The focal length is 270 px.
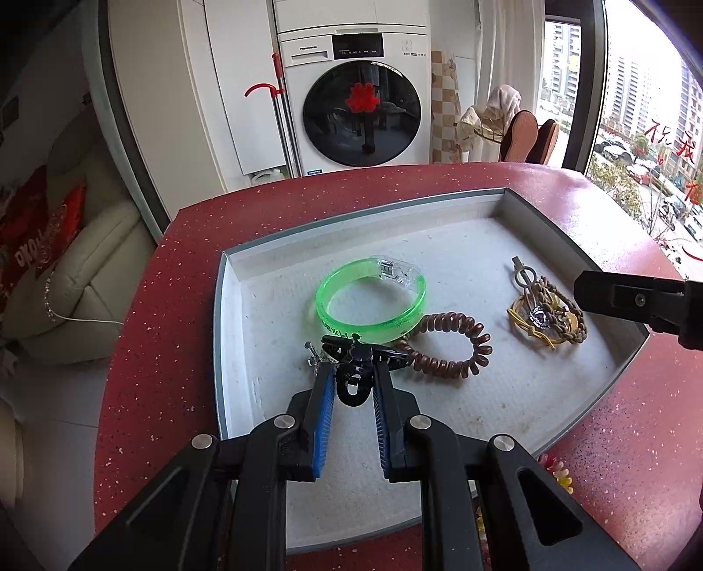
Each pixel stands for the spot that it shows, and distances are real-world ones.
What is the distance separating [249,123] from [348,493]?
1213mm

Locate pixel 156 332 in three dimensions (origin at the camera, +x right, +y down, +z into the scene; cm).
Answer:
(-18.5, 3.0, 20.3)

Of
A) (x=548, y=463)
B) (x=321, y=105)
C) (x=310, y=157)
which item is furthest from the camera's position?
(x=310, y=157)

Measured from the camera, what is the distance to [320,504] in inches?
4.50

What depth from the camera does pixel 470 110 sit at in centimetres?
76.5

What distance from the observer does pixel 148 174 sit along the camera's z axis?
0.664 meters

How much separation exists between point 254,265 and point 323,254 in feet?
0.200

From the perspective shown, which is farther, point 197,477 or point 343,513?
point 343,513

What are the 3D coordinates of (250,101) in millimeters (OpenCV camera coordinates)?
(-417, -798, 813)

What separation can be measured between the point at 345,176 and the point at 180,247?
23.9 centimetres

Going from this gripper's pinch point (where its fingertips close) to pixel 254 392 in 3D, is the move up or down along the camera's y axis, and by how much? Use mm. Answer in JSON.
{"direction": "down", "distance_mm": 24}

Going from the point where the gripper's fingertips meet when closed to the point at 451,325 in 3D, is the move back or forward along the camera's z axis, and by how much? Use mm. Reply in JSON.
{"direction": "forward", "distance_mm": 22}

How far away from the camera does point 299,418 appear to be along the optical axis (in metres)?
0.079

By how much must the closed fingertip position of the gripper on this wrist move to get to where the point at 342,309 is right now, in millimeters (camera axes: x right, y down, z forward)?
(-9, -28, 65)

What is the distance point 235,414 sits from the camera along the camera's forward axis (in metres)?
0.132

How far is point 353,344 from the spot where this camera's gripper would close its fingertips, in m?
0.014

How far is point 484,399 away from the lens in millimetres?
143

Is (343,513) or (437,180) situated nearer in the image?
(343,513)

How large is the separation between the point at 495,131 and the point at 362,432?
1070mm

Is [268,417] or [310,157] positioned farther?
[310,157]

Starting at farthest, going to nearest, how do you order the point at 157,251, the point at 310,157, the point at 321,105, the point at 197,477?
the point at 310,157 → the point at 321,105 → the point at 157,251 → the point at 197,477

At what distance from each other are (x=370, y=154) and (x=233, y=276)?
3.533ft

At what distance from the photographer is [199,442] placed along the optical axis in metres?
0.061

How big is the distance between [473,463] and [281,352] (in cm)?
14.4

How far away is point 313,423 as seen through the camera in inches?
2.98

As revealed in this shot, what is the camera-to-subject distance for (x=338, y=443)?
0.136 meters

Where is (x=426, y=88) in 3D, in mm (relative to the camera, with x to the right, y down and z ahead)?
(311, -913, 878)
